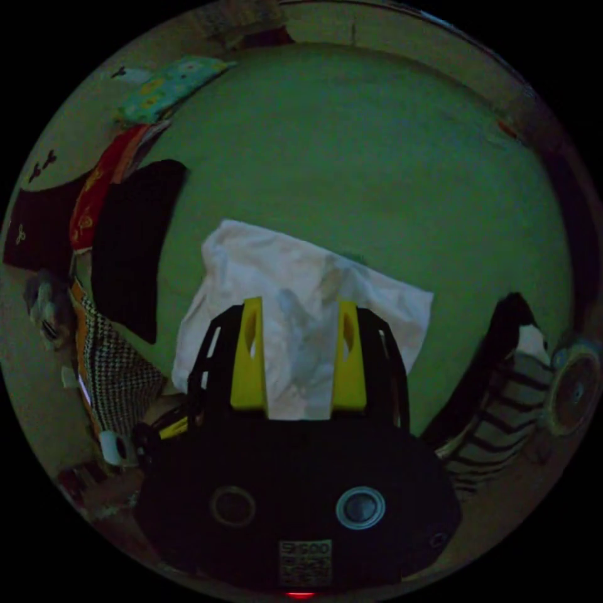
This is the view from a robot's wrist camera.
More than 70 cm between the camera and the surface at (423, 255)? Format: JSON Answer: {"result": false}
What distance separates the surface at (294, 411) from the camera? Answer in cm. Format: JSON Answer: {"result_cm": 31.3}
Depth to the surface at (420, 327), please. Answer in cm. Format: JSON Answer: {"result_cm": 26.1}
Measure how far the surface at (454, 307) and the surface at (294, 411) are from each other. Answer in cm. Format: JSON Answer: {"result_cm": 37.0}
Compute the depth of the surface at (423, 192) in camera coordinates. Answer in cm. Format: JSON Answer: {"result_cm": 25.5}
